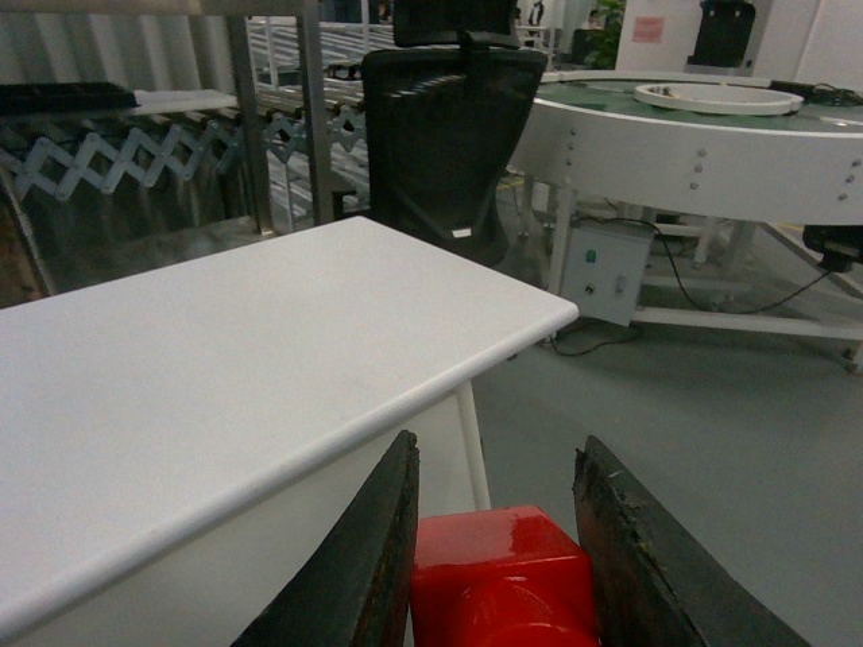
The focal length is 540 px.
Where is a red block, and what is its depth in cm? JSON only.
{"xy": [500, 577], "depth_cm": 8.3}
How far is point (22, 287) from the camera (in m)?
1.086
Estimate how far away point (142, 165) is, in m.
1.625
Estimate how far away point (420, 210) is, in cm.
144.8
